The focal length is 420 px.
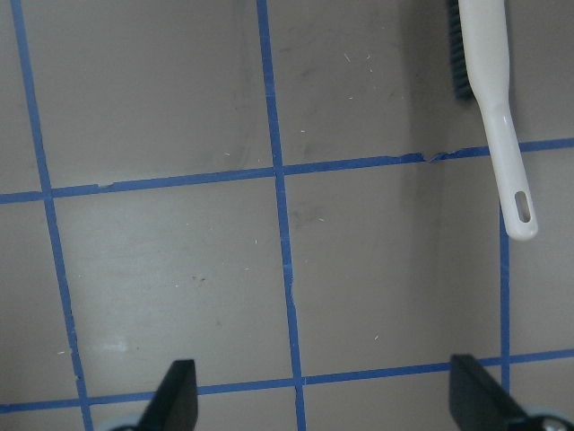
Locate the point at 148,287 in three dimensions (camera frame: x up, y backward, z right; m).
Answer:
(-0.077, -0.453, -0.152)

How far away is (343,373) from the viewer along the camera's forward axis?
0.474m

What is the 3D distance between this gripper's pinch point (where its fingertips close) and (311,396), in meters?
0.351

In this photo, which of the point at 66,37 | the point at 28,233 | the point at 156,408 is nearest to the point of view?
the point at 156,408

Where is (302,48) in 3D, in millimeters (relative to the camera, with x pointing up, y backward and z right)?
(168, -417, 15)

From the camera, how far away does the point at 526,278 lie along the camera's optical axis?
0.460m

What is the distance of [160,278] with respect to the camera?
1.482ft

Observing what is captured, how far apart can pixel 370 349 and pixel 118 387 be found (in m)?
0.289

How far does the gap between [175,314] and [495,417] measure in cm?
39.4

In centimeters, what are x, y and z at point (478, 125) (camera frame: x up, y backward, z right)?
(9.5, -43.3, 19.8)

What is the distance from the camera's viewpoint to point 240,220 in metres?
0.443

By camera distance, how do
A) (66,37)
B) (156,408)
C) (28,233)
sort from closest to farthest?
(156,408) → (66,37) → (28,233)

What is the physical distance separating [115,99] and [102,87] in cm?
1.6

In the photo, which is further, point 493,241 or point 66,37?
point 493,241

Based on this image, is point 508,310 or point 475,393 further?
point 508,310

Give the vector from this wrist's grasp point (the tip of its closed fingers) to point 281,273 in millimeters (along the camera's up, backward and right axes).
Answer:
(-4, -293, -20)

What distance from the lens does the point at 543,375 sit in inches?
18.87

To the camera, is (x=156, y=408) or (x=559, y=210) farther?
(x=559, y=210)

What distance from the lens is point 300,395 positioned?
478 mm

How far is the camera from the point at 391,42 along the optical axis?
41.8 centimetres

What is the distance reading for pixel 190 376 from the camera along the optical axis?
0.451 ft

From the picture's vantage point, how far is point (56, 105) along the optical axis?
1.379 ft

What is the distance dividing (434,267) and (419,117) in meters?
0.162

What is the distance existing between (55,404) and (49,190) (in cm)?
24.5

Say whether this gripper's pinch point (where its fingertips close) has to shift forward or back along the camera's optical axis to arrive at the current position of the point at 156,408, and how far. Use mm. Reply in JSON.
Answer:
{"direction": "back", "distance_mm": 47}

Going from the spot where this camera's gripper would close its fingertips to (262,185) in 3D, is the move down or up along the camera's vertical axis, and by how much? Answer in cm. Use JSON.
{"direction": "up", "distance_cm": 9.1}

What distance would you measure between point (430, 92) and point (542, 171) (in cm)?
14.8
